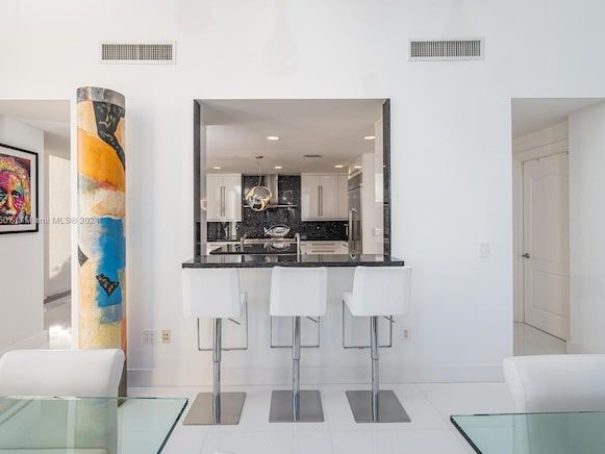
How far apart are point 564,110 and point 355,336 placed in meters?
2.74

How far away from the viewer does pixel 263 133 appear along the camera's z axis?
472 cm

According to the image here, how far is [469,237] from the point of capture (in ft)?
11.0

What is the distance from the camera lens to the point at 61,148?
17.1 feet

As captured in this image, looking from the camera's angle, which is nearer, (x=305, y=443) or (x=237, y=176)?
(x=305, y=443)

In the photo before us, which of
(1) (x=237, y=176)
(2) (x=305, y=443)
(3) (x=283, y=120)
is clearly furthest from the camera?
(1) (x=237, y=176)

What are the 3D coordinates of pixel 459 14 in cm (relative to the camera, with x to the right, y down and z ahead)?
(126, -171, 331)

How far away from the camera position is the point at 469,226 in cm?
336

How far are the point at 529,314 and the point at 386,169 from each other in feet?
10.00

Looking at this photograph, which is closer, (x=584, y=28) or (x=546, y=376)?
(x=546, y=376)

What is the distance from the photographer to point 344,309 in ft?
11.0

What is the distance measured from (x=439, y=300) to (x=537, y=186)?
2352mm

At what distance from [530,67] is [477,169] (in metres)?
0.91

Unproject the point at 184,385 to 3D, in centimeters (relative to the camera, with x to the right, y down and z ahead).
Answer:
(-94, 126, 330)

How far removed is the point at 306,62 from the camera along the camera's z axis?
3286 millimetres

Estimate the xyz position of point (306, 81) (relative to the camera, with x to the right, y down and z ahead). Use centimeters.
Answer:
(3, -116, 329)

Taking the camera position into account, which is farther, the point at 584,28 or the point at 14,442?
the point at 584,28

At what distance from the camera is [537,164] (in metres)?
4.77

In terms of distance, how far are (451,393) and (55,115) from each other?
4.06 m

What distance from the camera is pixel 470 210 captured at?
3.36 m

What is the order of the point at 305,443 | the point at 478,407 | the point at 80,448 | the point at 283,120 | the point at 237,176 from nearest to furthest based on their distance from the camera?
1. the point at 80,448
2. the point at 305,443
3. the point at 478,407
4. the point at 283,120
5. the point at 237,176

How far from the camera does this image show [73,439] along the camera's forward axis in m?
1.39

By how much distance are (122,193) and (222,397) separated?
168cm
